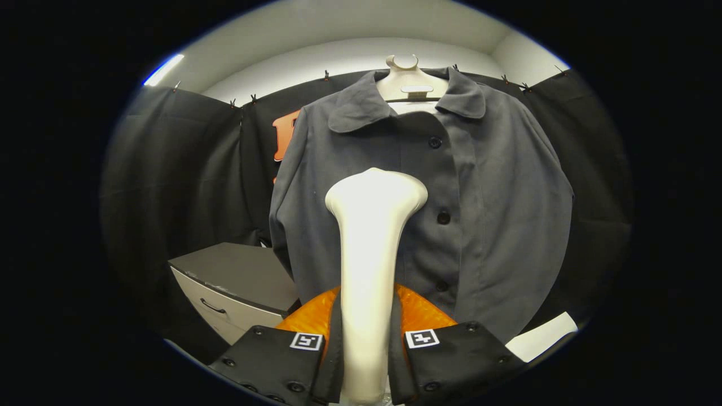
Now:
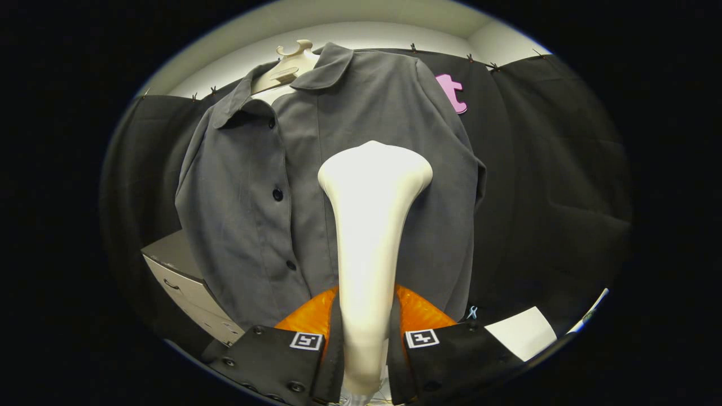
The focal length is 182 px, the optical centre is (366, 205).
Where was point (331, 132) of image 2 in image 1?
[485, 161]
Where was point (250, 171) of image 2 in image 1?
hidden
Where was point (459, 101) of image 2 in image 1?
hidden
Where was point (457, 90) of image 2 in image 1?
hidden
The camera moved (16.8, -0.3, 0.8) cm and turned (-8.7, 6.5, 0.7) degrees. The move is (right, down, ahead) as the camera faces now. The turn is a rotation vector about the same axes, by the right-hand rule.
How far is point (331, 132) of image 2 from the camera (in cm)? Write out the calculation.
Same point in image 1: (485, 161)
Lens distortion: too large to triangulate
Depth ~ 17.8 cm
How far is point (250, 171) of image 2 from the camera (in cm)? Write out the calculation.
Same point in image 1: hidden, so can't triangulate
Depth ~ 18.7 cm
